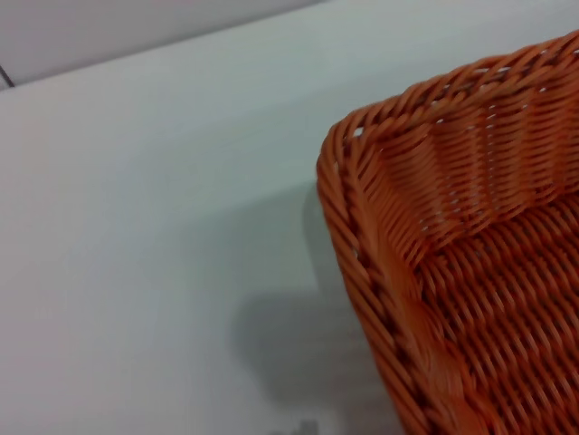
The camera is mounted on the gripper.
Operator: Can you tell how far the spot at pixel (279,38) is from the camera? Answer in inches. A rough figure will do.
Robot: 16 inches
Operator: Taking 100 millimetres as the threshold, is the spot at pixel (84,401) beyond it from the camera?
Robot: yes
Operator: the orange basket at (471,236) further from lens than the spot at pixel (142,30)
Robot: no
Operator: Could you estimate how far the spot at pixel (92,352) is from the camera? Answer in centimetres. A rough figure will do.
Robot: 29 centimetres
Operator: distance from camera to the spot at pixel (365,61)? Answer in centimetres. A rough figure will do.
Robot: 37 centimetres
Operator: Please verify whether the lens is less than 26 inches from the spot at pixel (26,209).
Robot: yes
